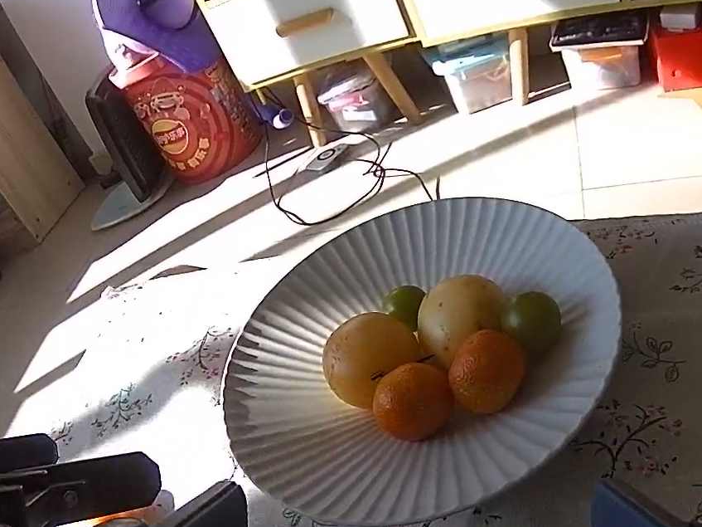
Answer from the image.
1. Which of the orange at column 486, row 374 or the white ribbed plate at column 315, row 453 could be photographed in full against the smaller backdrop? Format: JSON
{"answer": "the orange"}
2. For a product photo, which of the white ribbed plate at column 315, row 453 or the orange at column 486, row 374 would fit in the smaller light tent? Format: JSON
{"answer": "the orange"}
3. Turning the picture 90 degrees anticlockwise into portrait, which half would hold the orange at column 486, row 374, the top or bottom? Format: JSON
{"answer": "top"}
